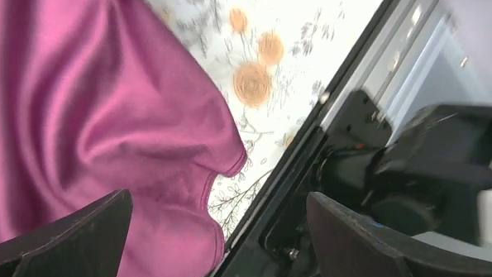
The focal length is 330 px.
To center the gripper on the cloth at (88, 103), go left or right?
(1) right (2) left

(2)

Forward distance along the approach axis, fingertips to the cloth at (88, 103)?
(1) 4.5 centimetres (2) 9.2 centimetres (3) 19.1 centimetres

(2)

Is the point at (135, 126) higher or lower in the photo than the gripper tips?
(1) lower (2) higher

(2)

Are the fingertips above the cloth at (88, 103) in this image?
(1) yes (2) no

(2)

